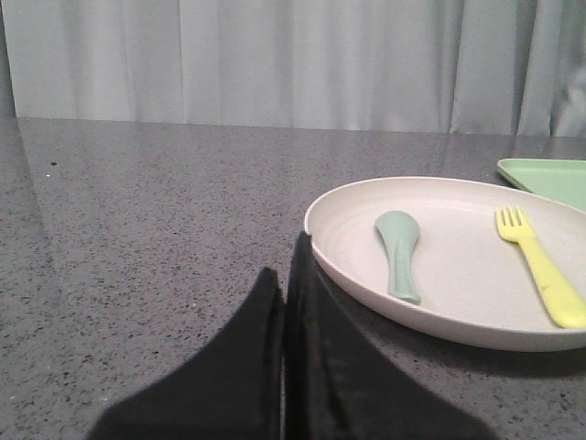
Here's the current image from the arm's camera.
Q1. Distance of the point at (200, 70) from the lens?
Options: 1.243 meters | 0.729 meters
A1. 0.729 meters

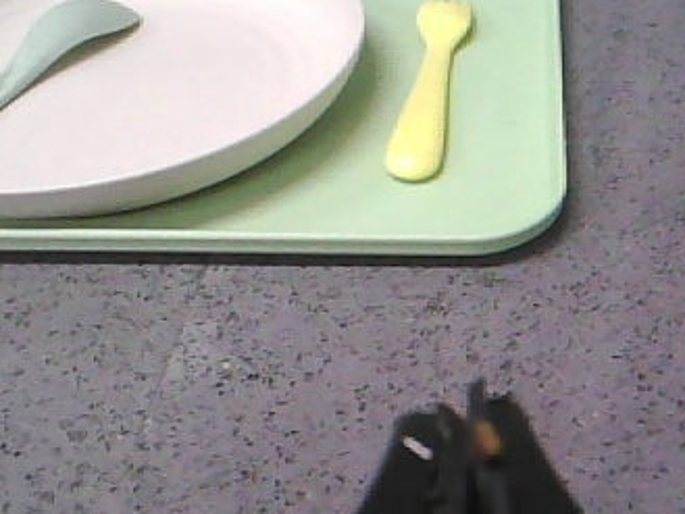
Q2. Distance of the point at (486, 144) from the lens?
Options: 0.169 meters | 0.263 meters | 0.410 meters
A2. 0.410 meters

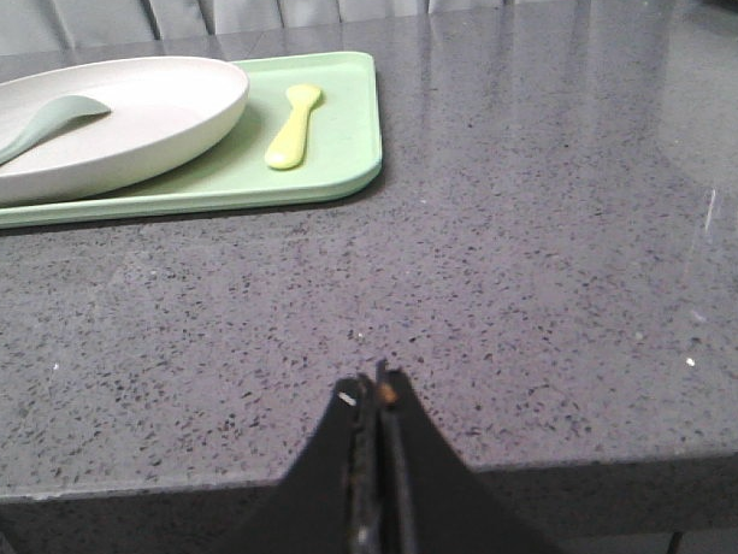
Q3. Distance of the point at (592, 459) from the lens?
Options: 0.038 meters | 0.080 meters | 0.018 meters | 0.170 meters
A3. 0.170 meters

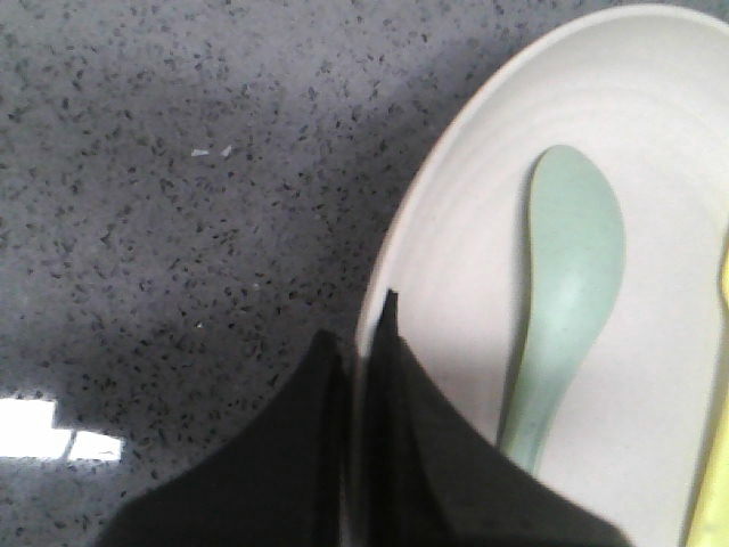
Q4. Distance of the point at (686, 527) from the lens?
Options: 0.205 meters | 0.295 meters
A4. 0.205 meters

